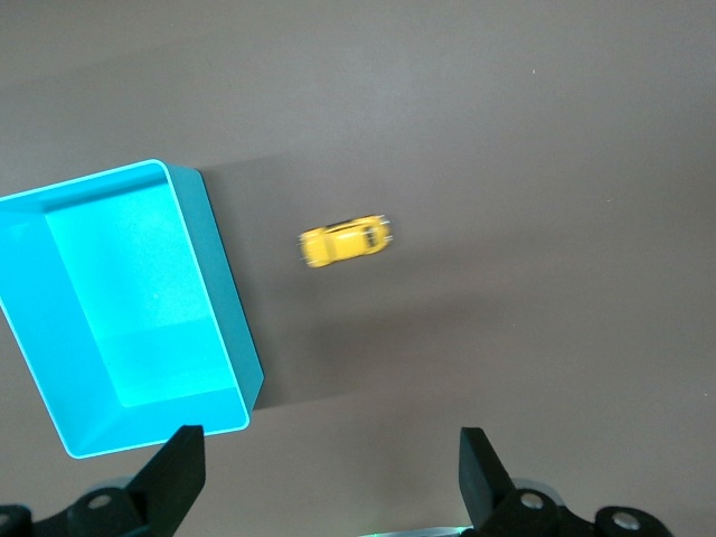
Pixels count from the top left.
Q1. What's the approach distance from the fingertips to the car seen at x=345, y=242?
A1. 368 mm

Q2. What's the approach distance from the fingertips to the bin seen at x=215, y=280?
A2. 352 mm

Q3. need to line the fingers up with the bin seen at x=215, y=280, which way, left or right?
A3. left

